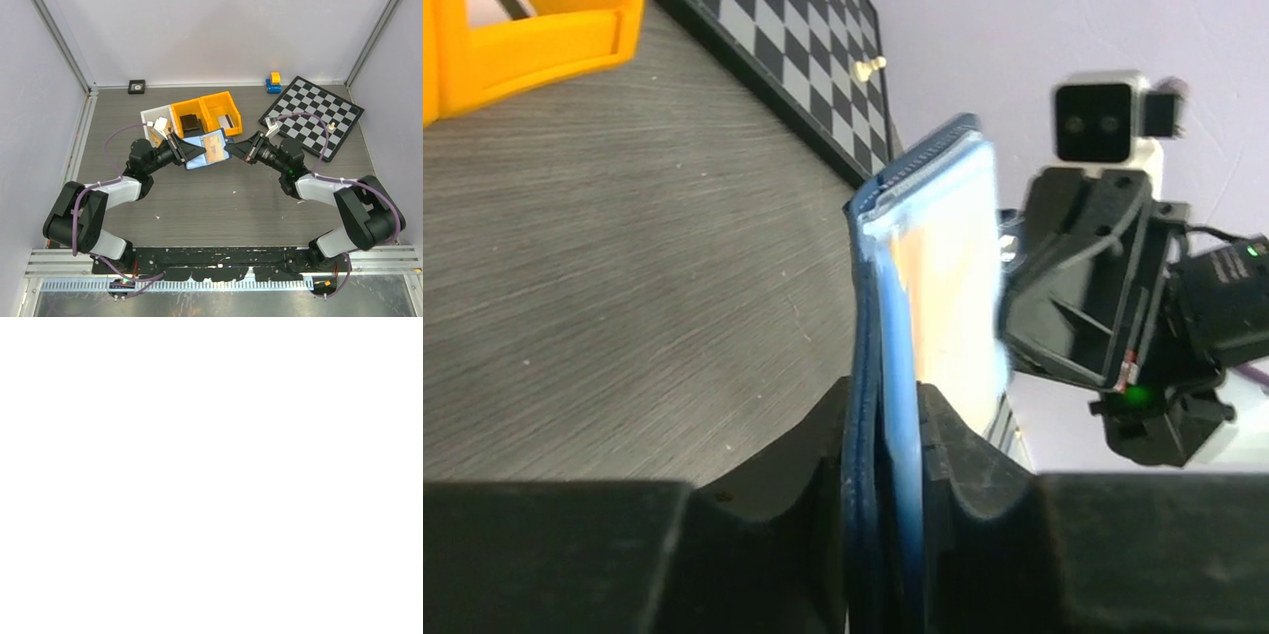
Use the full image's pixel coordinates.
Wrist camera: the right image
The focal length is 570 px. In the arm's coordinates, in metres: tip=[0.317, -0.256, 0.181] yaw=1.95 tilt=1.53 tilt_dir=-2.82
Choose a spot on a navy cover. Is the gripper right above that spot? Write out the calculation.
Navy cover: at (866, 319)
Where the gripper would land: (509, 497)
Offset right in the picture ≈ -0.032 m (as if seen from straight overhead; perspective puts the point's pixel right of the landing spot)
Offset up in the picture ≈ -0.004 m
Picture right, in the arm's axes = (cos(yaw), sin(yaw)) = (cos(1.95), sin(1.95)) = (-0.370, 0.929)
Picture up, in the arm's axes = (-sin(yaw), cos(yaw)) = (-0.929, -0.370)
Move = offset right × picture right + offset up × picture up = -0.032 × (-0.370, 0.929) + (-0.004) × (-0.929, -0.370) = (0.016, -0.028) m
Target = tip + move = (0.317, -0.256) + (0.016, -0.028) = (0.333, -0.284) m
Distance to move = √(0.016² + (-0.028)²) = 0.032 m
Lined up (within 0.02 m)? 0.032 ≥ 0.02, so no
